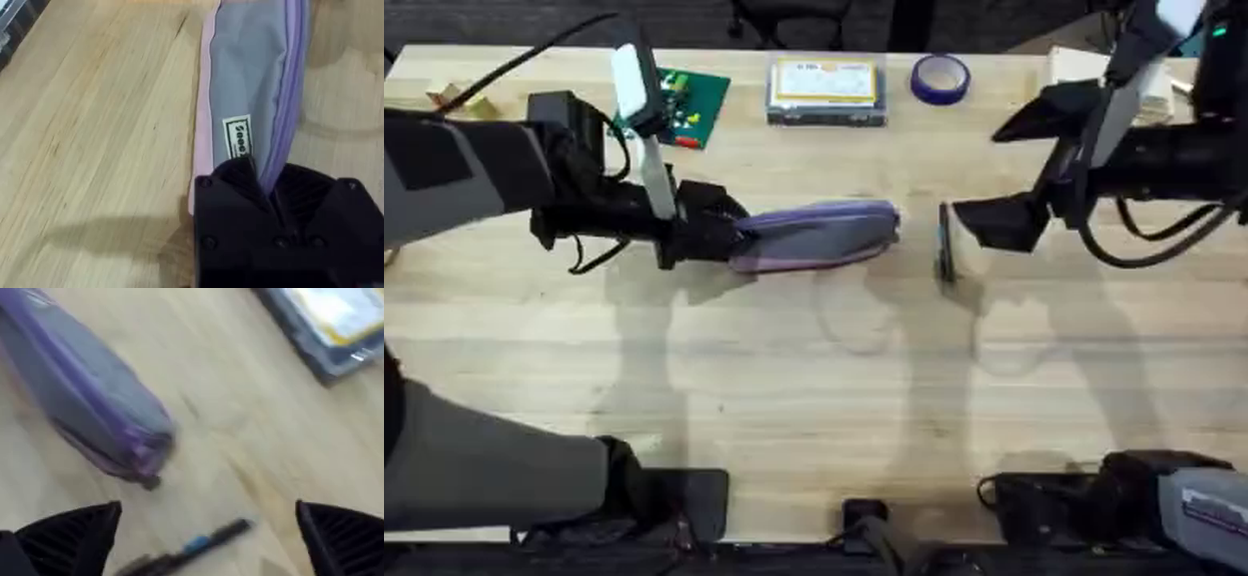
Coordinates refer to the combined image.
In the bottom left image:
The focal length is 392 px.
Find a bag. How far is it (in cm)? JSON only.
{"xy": [73, 379], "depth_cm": 27.7}
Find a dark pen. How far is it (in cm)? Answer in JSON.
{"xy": [179, 559], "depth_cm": 33.4}
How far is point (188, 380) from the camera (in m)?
0.395
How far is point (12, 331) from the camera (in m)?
0.301
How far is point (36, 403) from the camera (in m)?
0.364
